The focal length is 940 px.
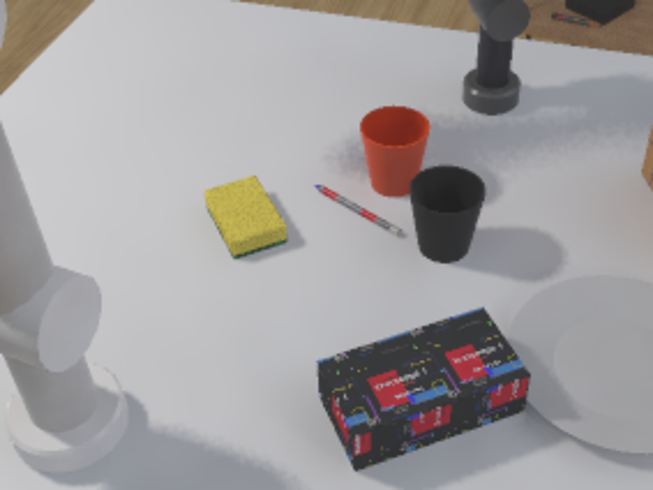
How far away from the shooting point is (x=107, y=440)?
0.910 metres

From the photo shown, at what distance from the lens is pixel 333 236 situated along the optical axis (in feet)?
3.737

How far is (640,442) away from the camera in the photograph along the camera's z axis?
2.924 feet

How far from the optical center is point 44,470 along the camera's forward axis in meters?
0.907

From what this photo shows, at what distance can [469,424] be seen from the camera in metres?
0.918

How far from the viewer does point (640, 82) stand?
4.426 ft

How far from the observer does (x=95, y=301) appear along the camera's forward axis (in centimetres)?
84.3

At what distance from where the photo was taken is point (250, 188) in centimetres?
116.6

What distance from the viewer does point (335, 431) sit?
931mm
